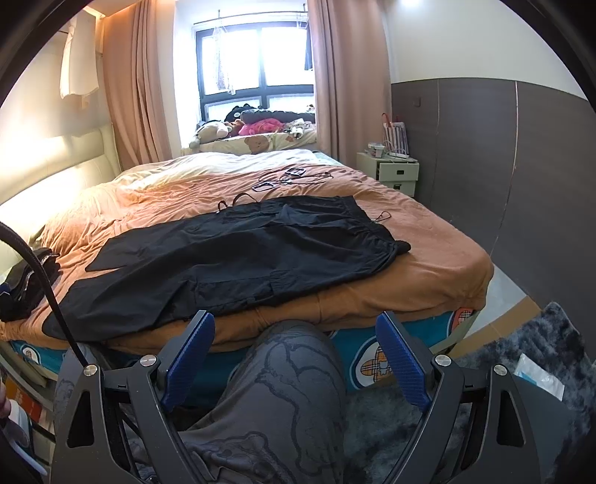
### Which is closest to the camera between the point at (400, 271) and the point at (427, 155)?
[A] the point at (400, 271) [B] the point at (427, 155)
[A] the point at (400, 271)

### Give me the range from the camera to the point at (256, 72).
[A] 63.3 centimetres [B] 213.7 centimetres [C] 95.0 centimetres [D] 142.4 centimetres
[B] 213.7 centimetres

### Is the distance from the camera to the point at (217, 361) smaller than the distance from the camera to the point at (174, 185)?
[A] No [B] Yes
[B] Yes

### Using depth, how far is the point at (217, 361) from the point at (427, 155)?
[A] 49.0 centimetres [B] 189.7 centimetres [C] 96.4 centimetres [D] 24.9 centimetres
[B] 189.7 centimetres

